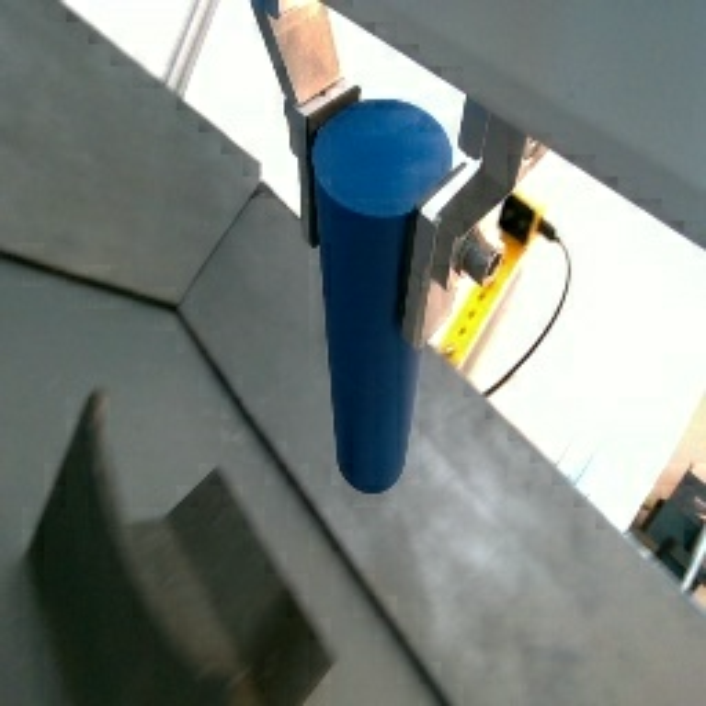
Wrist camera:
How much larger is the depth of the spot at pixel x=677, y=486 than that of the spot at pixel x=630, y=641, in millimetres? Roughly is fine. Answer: 3319 mm
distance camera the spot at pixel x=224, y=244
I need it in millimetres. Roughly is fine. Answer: 576 mm
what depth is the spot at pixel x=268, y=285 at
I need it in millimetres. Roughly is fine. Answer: 535 mm
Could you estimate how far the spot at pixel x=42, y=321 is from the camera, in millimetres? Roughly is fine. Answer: 348 mm
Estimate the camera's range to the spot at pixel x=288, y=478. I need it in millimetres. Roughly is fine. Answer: 416 mm
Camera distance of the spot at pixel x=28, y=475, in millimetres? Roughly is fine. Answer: 241 mm
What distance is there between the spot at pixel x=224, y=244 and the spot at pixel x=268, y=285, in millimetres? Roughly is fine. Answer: 91 mm
